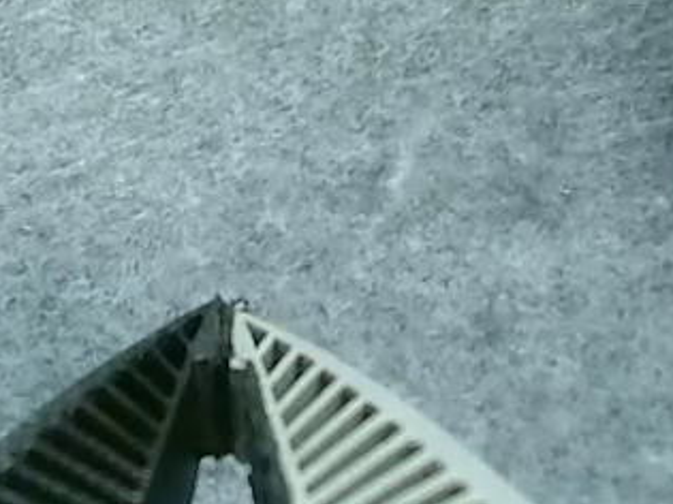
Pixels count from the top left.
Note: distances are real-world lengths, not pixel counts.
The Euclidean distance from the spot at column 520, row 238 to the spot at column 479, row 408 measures 3.0 centimeters.
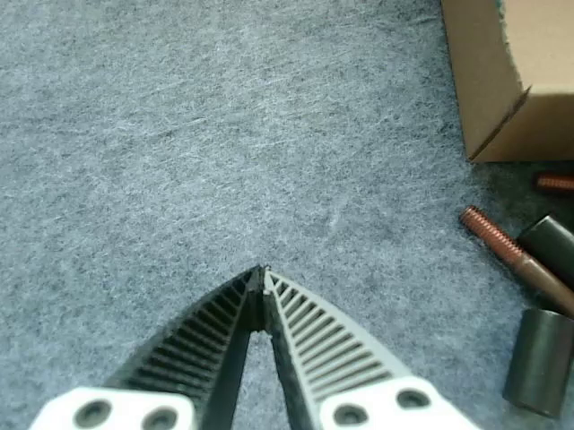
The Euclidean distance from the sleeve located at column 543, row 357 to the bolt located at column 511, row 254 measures 3.9 centimeters.
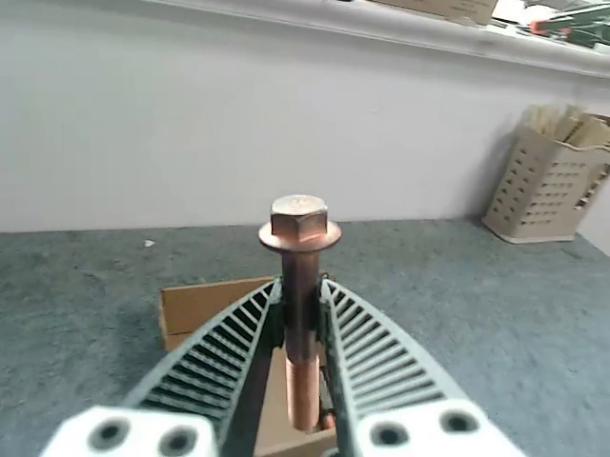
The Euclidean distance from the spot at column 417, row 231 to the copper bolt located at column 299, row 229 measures 53.0 centimeters.
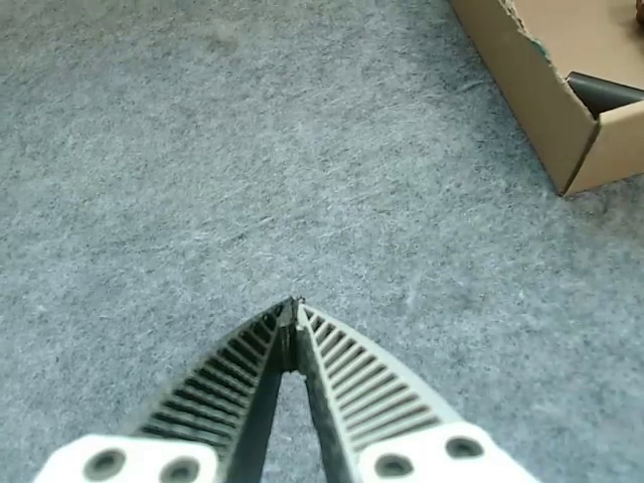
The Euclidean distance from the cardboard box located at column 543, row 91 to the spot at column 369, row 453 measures 16.6 centimeters.
